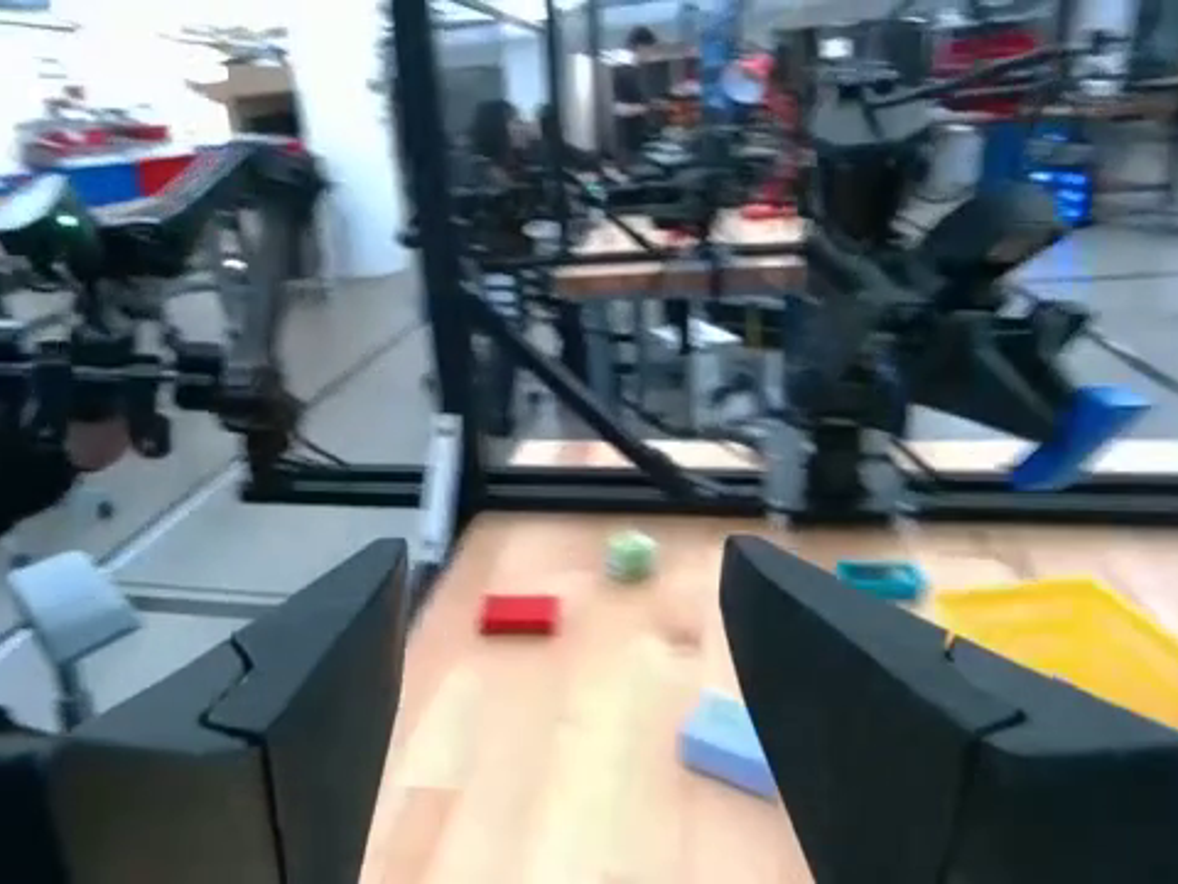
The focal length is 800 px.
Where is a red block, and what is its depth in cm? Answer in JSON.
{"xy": [516, 615], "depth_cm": 63.1}
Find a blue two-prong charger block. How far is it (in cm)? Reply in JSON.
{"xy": [899, 578], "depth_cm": 62.4}
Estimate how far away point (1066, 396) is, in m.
0.405
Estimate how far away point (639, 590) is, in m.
0.673
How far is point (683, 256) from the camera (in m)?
2.022
